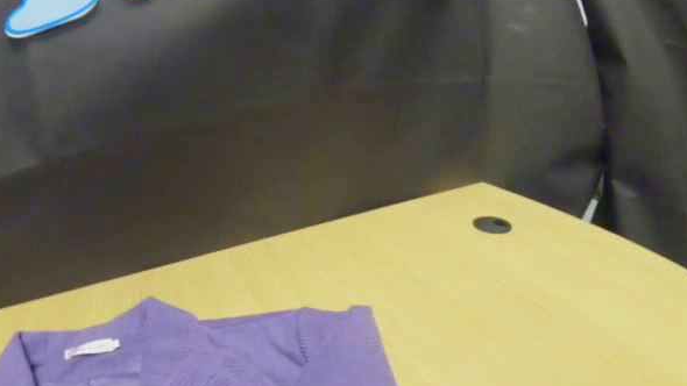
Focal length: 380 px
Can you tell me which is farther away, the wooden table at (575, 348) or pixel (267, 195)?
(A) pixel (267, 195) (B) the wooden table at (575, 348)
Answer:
(A)
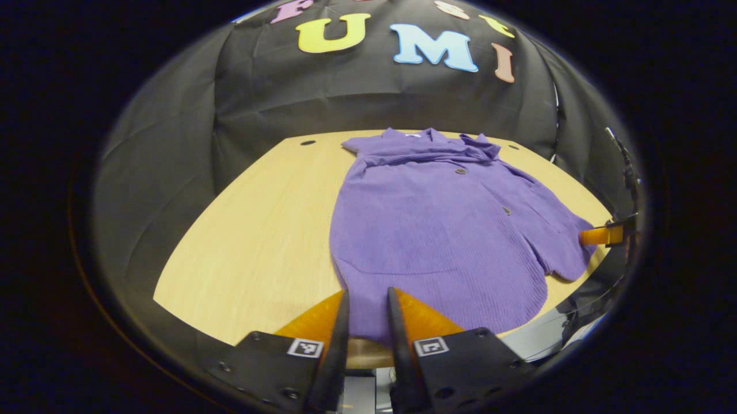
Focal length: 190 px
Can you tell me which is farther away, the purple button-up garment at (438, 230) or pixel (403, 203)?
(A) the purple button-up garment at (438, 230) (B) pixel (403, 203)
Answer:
(B)
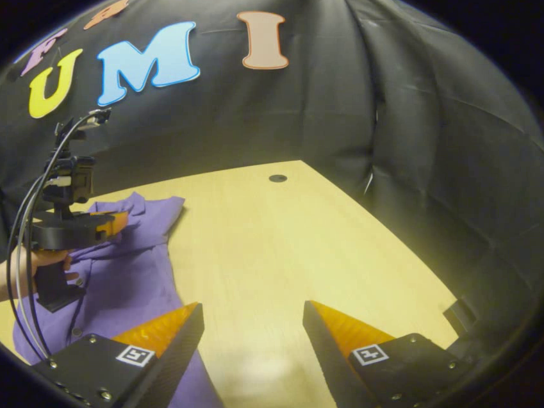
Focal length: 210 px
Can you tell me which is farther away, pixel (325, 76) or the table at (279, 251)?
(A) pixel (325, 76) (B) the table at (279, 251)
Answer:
(A)
